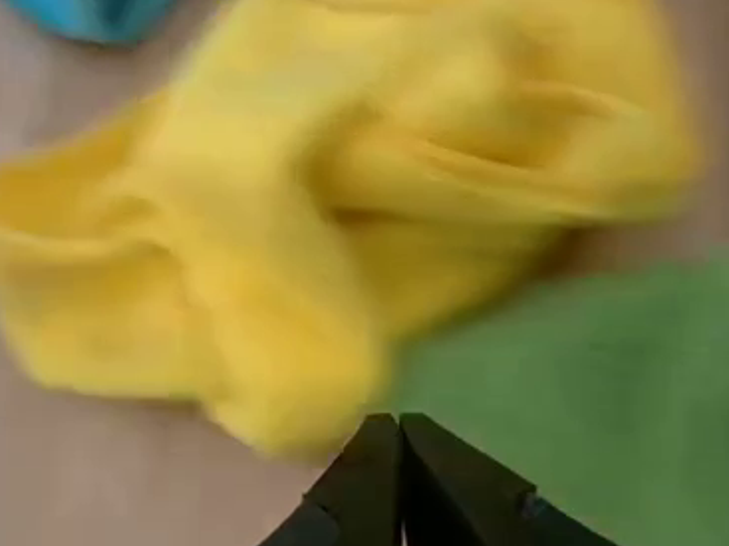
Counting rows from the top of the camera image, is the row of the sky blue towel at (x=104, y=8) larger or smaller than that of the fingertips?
The row number is smaller for the sky blue towel at (x=104, y=8).
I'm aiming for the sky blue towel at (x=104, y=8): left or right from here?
Left, that's it.
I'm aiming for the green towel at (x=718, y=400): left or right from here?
Right, that's it.
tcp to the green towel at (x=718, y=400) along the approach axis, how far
1.5 in from the fingertips.
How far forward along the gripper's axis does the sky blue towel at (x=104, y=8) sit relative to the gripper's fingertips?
Roughly 6.6 in.
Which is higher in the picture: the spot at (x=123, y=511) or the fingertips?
In the picture, the fingertips appear higher than the spot at (x=123, y=511).
